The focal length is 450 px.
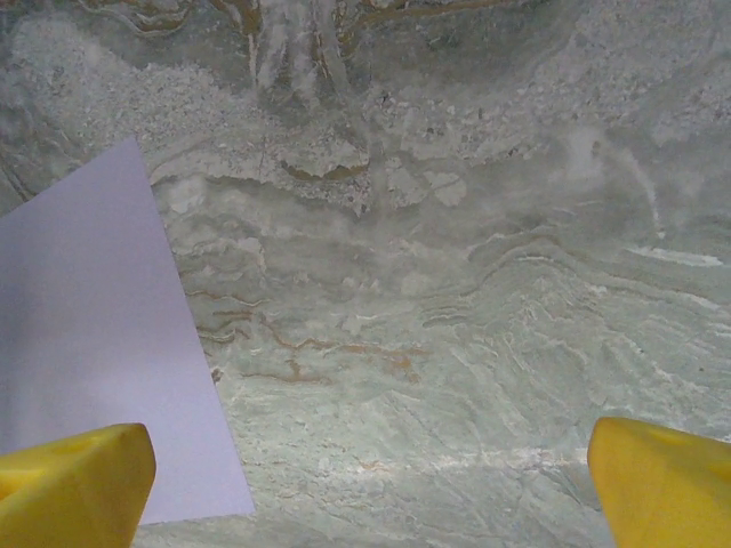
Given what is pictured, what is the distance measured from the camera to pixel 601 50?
0.467 ft

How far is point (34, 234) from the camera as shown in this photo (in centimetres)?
25.8

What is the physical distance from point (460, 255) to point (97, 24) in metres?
0.216

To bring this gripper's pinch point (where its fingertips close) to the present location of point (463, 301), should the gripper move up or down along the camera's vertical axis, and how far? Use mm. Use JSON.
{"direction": "up", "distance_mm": 25}

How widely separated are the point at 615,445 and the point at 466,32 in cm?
14.0

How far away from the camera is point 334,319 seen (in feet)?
0.621

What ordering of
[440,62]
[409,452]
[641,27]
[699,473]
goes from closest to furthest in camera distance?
[699,473] → [641,27] → [440,62] → [409,452]

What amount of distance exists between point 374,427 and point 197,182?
0.138 meters

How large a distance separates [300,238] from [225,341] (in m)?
0.066

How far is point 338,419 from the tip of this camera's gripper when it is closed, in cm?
10.5

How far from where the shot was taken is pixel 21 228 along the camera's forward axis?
0.861 feet

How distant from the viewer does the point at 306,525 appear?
0.206 metres

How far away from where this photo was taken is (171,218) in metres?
0.218

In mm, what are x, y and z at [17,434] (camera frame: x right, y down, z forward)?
(-226, 103, 286)

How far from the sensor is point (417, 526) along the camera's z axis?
0.606 ft

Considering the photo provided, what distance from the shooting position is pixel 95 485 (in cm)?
7.6

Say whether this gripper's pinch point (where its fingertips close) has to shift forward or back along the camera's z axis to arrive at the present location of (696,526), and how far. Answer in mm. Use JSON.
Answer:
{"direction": "back", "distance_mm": 27}

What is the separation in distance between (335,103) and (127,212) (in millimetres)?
127

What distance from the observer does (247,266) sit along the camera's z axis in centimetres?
20.3

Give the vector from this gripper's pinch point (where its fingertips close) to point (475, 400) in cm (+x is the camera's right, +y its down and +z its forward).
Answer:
(4.0, 1.3, 7.7)

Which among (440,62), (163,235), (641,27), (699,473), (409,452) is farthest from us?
(163,235)

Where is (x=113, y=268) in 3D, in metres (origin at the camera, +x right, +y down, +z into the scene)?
(-0.135, -0.003, 0.236)

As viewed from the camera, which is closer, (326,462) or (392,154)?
(392,154)

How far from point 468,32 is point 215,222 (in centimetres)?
13.3

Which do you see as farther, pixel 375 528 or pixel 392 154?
pixel 375 528

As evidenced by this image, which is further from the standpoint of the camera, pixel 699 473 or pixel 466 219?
pixel 466 219

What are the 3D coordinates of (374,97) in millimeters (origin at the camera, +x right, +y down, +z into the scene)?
(3, -69, 173)
